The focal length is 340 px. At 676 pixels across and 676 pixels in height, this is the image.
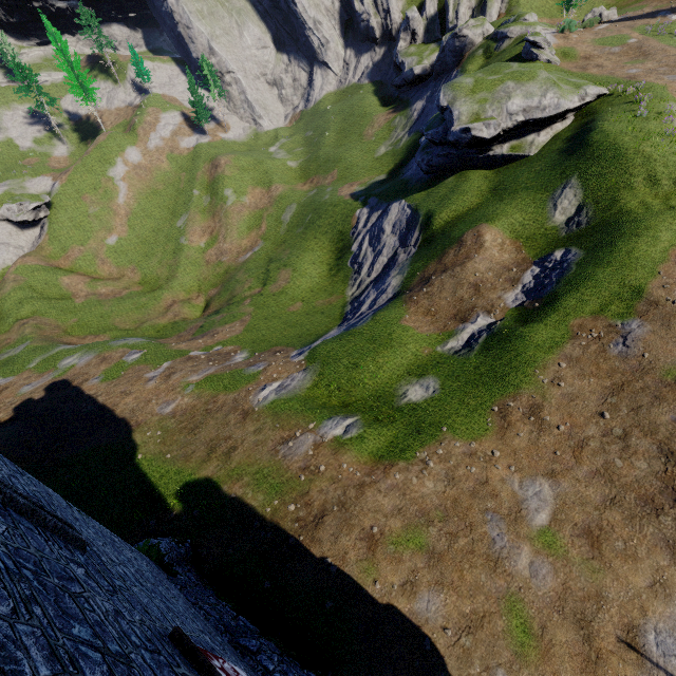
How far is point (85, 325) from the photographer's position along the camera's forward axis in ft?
141

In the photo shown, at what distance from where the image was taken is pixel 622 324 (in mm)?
17688

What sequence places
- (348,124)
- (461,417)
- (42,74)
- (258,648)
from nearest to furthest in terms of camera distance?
(258,648) → (461,417) → (348,124) → (42,74)

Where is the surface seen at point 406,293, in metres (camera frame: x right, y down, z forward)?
(5.78, -3.81, 28.69)

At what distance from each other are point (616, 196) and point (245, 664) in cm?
3154

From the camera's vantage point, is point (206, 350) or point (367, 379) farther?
point (206, 350)

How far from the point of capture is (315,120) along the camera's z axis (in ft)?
218

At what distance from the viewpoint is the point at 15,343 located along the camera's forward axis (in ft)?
126

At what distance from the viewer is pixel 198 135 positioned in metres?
65.2

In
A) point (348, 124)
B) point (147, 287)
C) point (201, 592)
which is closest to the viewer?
point (201, 592)

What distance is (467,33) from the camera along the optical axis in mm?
44688

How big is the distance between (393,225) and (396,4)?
52.7 m

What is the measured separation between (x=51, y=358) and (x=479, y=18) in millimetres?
64976

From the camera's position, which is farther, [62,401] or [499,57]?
[499,57]

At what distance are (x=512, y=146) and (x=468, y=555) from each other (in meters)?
33.4

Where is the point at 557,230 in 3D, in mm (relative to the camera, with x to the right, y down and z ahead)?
(16120, -7885, 24859)

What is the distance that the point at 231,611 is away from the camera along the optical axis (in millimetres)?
12281

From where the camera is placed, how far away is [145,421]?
2433 centimetres

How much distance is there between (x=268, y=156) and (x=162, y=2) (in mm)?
39158

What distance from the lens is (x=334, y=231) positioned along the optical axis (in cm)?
4506

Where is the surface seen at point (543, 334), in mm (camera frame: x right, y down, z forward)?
(11548, -208, 19000)

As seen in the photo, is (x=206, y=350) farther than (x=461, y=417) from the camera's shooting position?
Yes

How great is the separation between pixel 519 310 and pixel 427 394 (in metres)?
8.57
